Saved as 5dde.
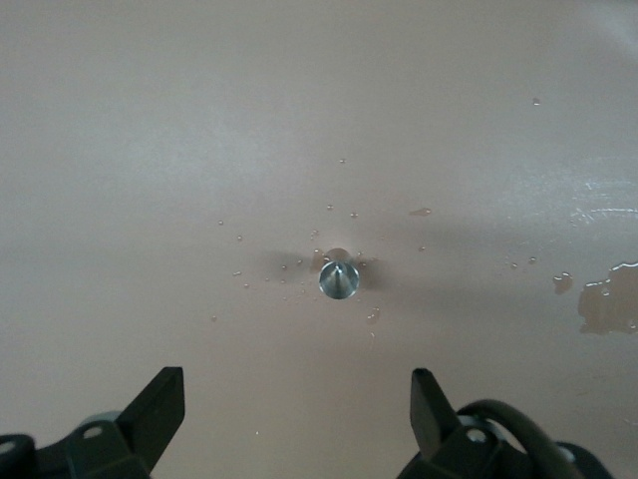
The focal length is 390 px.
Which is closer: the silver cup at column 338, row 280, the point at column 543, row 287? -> The silver cup at column 338, row 280.
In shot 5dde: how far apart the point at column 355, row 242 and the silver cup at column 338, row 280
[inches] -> Approximately 4.8 inches.
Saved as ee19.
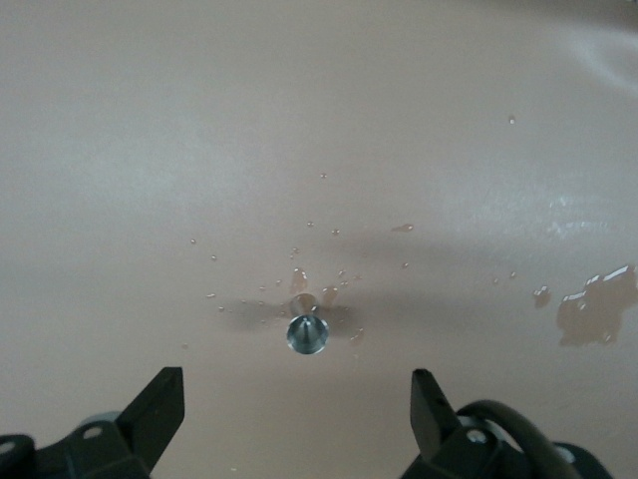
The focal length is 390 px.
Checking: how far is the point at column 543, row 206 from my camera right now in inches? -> Approximately 22.2 inches.
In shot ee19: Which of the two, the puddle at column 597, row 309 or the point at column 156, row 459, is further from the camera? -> The puddle at column 597, row 309.
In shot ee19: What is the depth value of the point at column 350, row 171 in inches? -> Approximately 21.2 inches.
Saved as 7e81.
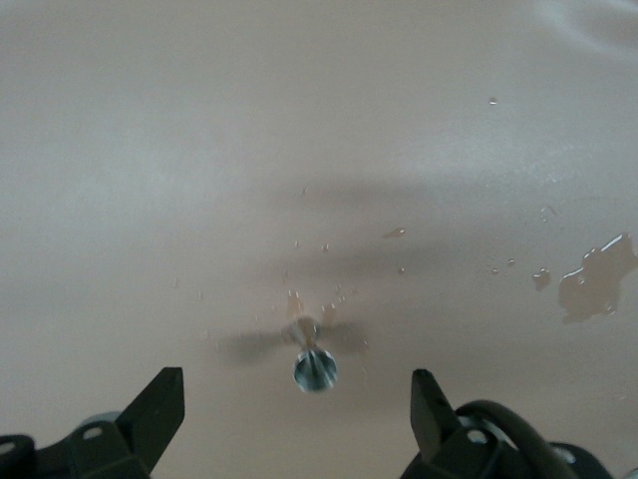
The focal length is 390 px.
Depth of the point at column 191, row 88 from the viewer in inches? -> Approximately 18.0 inches.
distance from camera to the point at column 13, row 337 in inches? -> Approximately 18.5 inches.
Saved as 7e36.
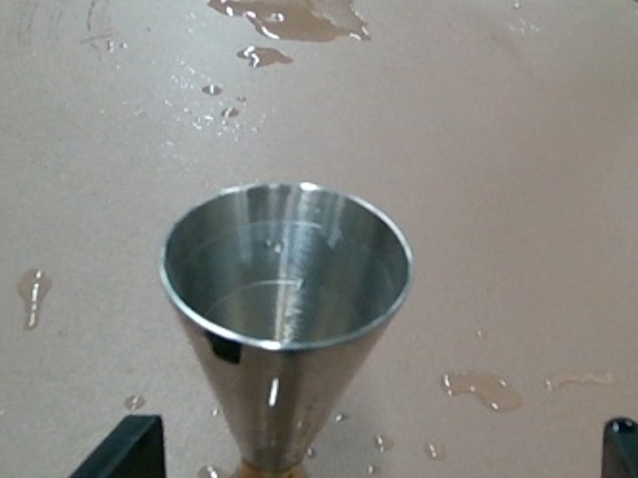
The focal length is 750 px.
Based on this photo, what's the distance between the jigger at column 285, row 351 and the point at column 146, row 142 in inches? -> Approximately 11.1 inches.
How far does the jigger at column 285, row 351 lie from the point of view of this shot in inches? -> Approximately 5.1 inches.
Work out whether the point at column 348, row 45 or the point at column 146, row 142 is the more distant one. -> The point at column 348, row 45.
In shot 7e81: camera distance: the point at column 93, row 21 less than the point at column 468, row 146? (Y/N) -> Y.
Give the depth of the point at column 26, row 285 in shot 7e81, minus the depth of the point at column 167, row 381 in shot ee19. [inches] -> 12.3 inches.
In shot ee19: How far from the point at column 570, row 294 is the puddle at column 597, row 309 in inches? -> Approximately 2.0 inches.
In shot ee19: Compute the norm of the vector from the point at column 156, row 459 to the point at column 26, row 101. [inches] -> Approximately 21.6 inches.
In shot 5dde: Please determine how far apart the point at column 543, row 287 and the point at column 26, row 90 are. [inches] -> Approximately 31.9 inches.
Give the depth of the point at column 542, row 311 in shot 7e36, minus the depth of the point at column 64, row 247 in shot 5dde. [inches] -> -10.7 inches.
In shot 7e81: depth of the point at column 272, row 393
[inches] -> Approximately 21.0 inches.
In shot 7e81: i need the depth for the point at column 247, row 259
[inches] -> Approximately 19.6 inches.
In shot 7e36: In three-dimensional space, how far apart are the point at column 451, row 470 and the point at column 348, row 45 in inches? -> Approximately 13.4 inches.
